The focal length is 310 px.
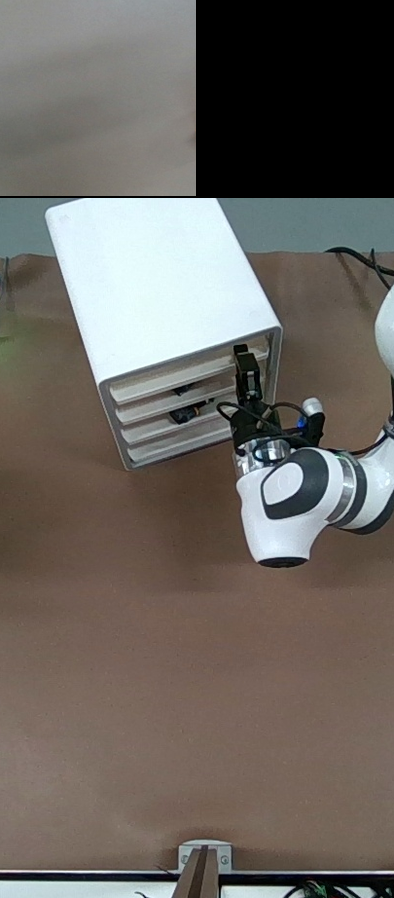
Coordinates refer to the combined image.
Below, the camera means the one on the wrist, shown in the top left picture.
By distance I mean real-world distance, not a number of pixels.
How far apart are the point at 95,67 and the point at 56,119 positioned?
11.5 cm

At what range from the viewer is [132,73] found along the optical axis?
1.683 feet

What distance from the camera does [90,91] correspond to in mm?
526

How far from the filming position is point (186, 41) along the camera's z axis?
1.618ft

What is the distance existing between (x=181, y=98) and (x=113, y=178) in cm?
19.4

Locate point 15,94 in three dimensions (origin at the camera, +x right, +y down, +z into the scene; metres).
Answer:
(-0.139, -0.007, 0.534)

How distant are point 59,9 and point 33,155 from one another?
260 millimetres

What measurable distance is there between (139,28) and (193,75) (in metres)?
0.121

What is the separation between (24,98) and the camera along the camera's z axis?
1.757 feet

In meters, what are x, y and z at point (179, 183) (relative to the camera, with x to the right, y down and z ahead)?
(0.153, 0.162, 0.567)

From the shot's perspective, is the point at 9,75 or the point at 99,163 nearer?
the point at 9,75

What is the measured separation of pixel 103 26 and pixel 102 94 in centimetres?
11.4

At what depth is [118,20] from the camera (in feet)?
1.607

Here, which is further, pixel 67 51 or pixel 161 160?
pixel 161 160

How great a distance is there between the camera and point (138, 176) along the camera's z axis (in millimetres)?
567

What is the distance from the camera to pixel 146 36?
495mm

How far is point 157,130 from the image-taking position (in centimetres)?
53.9

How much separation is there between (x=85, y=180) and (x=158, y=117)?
18.1 centimetres

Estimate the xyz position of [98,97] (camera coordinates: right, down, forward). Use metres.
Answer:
(0.001, -0.001, 0.528)

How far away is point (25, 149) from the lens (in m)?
0.563
